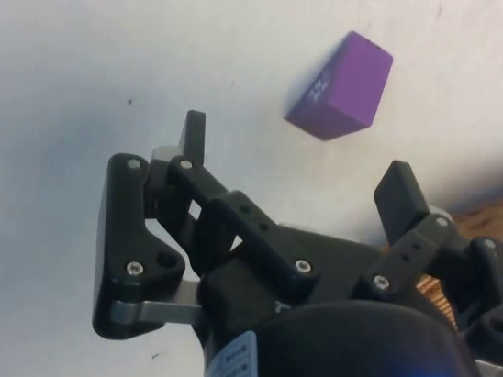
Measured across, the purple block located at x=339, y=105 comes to 3.6cm.
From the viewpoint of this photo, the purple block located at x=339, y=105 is 28.2cm away.
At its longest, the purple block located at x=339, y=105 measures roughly 5.7cm.
